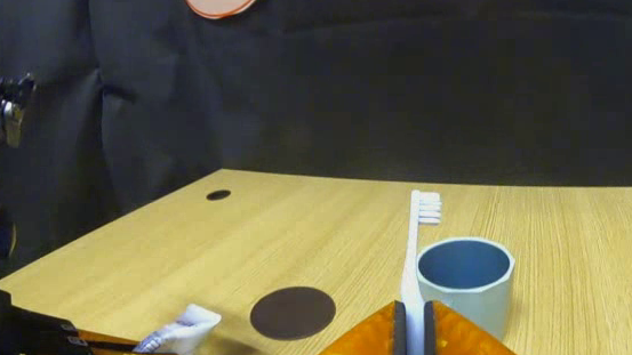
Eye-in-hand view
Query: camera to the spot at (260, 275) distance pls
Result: ~39.7 cm.
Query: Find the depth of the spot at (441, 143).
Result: ~48.8 cm.
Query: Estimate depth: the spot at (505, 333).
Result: ~23.3 cm.
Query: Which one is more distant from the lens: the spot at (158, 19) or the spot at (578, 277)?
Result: The spot at (158, 19).
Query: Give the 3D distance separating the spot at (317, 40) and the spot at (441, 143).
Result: ~24.4 cm.
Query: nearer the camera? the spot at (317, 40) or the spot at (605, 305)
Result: The spot at (605, 305).
